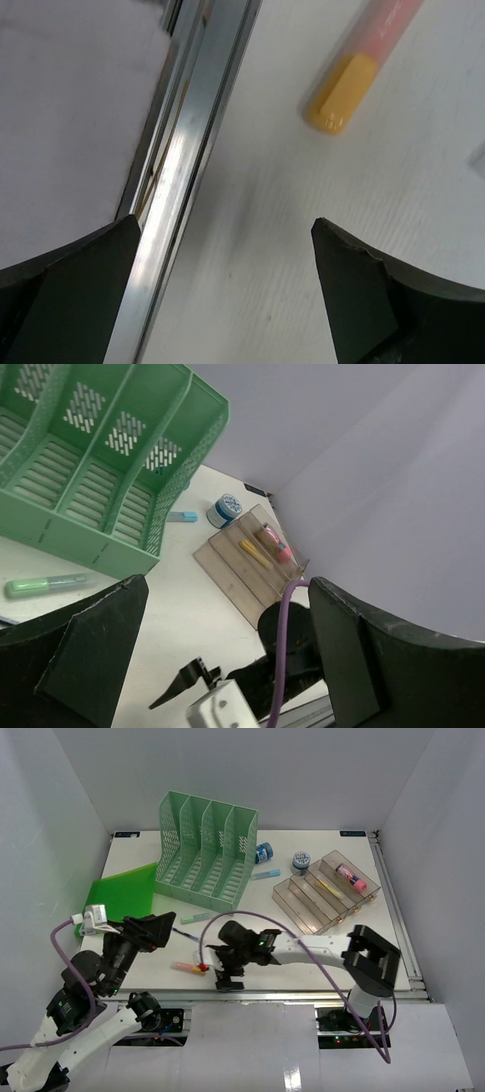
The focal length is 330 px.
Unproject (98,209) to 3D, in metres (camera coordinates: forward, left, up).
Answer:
(0.199, 0.089, -0.017)

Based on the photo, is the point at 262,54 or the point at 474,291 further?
the point at 262,54

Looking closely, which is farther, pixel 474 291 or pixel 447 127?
pixel 447 127

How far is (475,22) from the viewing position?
195mm

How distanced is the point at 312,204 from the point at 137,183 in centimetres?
11.0

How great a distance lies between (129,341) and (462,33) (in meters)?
0.282

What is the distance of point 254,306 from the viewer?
0.680 ft

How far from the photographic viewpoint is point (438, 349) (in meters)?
0.060

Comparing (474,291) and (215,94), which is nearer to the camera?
(474,291)

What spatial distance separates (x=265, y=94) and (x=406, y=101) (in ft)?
0.281

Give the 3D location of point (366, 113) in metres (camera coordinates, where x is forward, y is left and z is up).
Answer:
(0.199, -0.075, 0.041)

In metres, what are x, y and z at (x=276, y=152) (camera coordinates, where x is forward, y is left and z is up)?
(0.200, -0.021, 0.018)

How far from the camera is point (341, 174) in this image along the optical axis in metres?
0.201

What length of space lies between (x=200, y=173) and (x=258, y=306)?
0.092m

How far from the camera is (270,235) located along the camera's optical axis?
204 millimetres

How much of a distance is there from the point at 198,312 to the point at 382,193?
0.138m

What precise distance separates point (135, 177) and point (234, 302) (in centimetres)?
10.1

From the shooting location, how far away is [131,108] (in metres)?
0.195

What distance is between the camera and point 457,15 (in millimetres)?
195

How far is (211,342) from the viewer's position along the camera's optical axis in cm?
20.9

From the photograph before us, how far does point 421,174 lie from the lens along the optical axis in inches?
7.95
